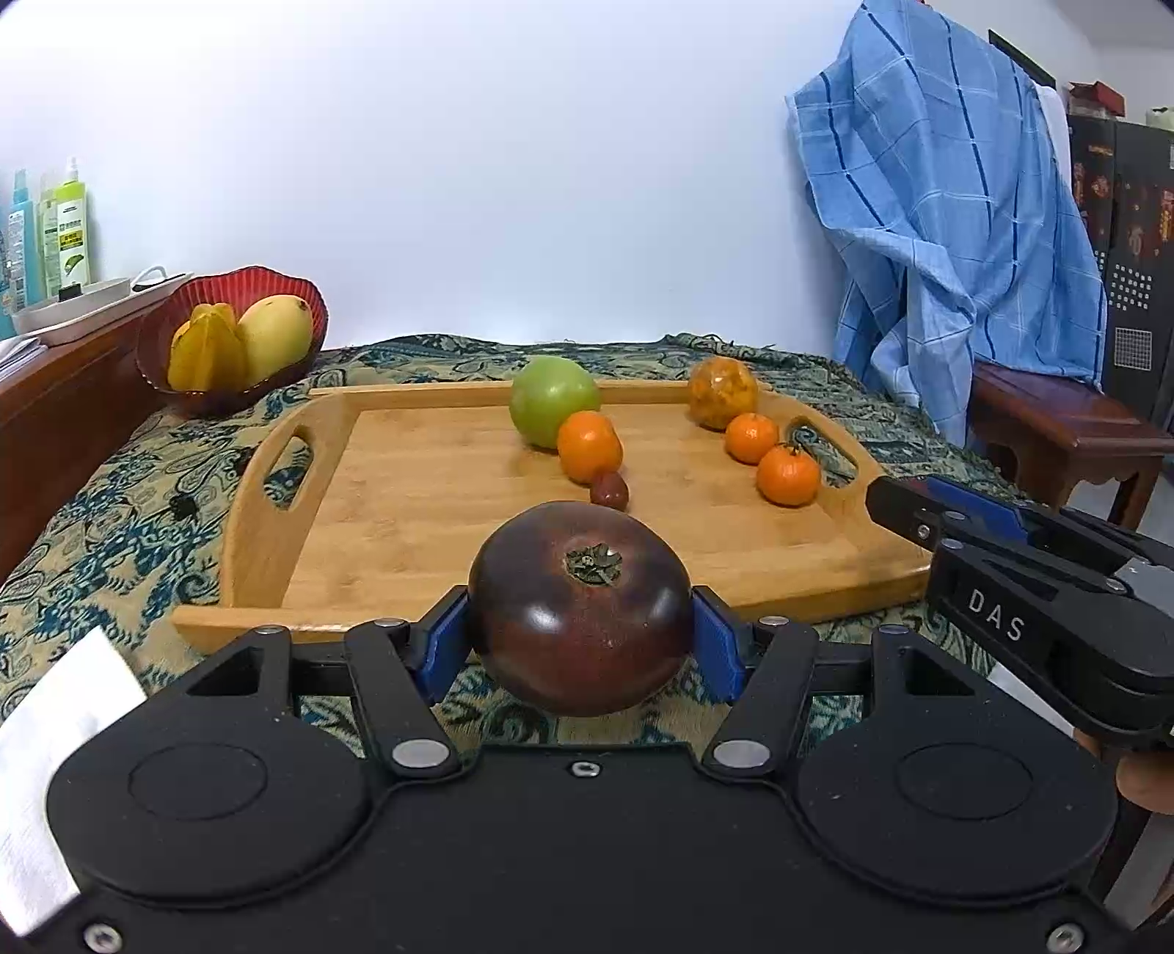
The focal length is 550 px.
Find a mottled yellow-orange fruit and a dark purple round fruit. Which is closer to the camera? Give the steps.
Mottled yellow-orange fruit: at (723, 392), depth ≈ 38.3 cm
Dark purple round fruit: at (579, 605), depth ≈ 12.7 cm
Comparison: 12.7 < 38.3
Closer to the camera: dark purple round fruit
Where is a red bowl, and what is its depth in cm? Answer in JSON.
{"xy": [256, 285], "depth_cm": 54.7}
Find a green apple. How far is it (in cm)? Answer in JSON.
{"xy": [555, 400], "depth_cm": 33.6}
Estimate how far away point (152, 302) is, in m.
0.472
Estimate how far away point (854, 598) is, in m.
0.235
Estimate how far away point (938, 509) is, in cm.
16.5
